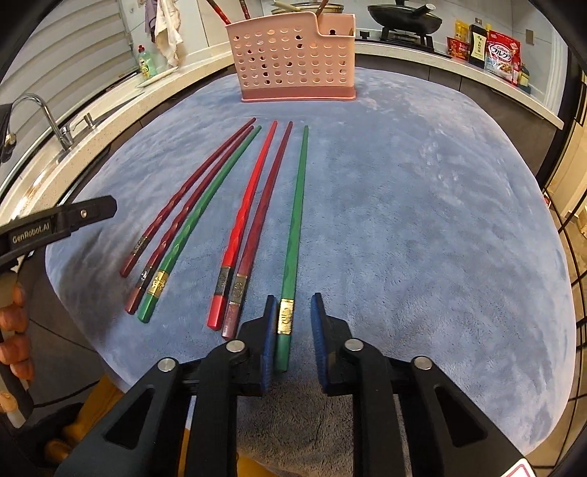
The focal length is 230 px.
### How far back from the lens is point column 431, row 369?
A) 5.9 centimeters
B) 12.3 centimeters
A)

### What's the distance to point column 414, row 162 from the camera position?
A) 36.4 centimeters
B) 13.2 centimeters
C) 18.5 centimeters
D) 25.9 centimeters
C)

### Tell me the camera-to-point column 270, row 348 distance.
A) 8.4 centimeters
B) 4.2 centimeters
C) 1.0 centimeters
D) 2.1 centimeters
A)

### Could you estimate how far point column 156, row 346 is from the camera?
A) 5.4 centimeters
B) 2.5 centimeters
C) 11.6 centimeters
C)

